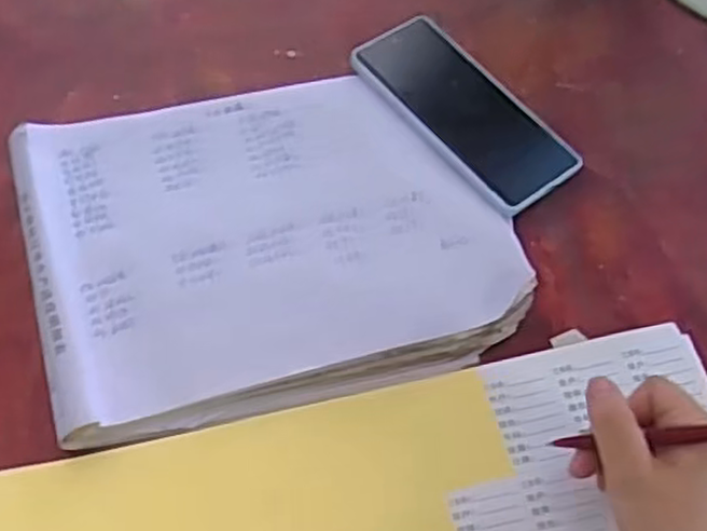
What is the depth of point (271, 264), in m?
0.483
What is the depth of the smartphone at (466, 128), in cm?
54.1
